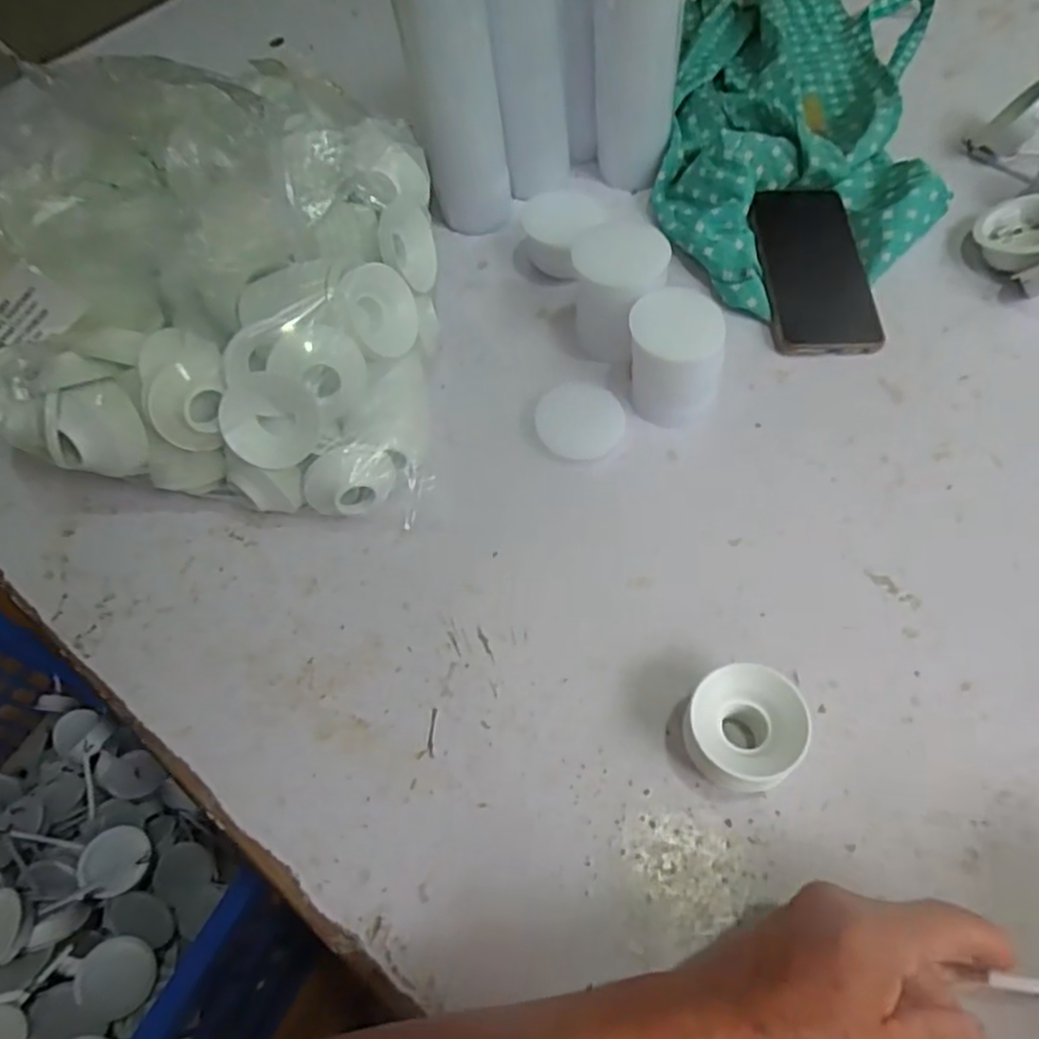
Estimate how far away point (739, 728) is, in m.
0.345
